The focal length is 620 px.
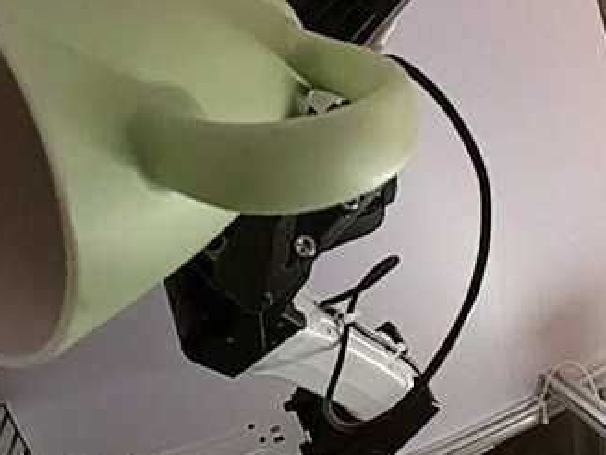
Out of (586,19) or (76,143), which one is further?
(586,19)

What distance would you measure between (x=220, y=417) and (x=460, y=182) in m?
0.429

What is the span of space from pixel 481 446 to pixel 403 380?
1.544 ft

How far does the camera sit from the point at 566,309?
867 mm

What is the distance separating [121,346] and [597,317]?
2.263 ft

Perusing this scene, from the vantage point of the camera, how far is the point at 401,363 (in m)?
0.496

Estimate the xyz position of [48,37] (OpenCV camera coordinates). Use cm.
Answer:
(-3.6, -2.7, 8.1)

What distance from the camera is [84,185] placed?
0.274 ft

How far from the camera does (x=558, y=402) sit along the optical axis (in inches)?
33.95

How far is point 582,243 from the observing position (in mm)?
848

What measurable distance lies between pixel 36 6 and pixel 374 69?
61 millimetres

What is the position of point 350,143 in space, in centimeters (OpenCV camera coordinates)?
(0.7, -1.1, 8.5)

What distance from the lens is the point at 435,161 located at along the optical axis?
0.773 meters

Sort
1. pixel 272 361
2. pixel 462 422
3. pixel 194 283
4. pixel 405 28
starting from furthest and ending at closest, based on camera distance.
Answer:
pixel 462 422
pixel 405 28
pixel 272 361
pixel 194 283

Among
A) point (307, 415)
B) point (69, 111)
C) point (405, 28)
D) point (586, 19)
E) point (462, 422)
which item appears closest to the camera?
point (69, 111)

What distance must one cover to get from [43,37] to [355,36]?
16.1cm

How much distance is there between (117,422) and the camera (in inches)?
29.48

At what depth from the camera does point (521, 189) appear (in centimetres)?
80.4

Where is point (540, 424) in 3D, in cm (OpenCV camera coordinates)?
(36.4, 29.6, 87.3)

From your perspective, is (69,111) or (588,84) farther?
(588,84)

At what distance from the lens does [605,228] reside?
852mm

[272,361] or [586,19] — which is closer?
[272,361]
